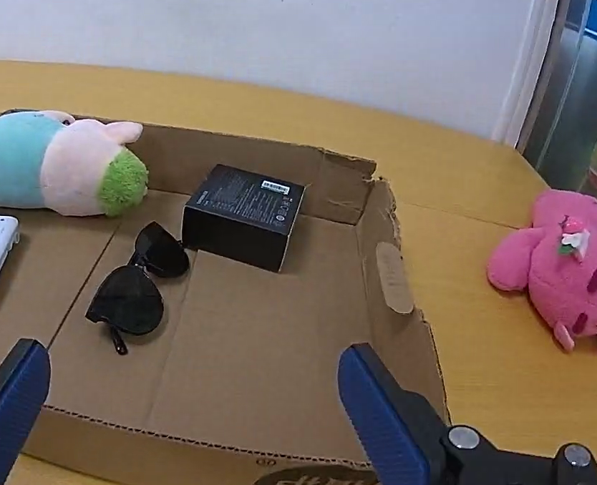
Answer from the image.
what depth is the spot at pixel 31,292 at approximately 32 cm
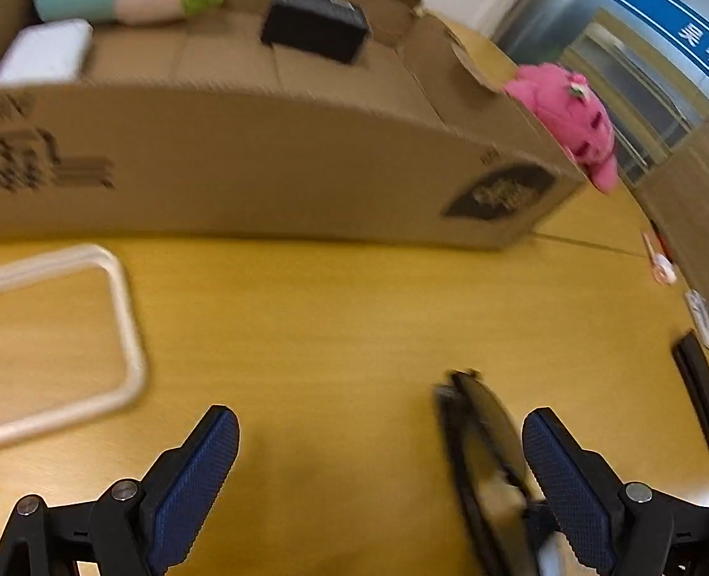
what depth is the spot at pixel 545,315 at approximately 27 cm
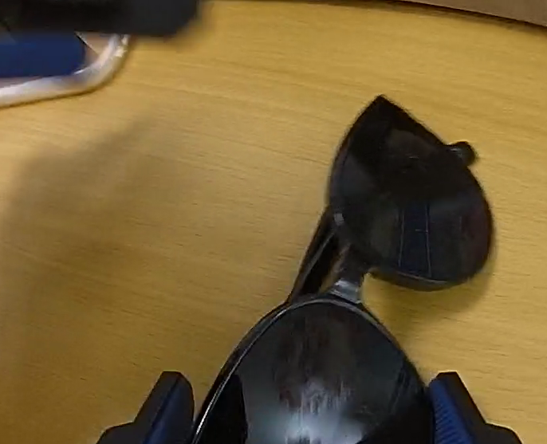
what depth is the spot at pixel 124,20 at approximately 9 cm
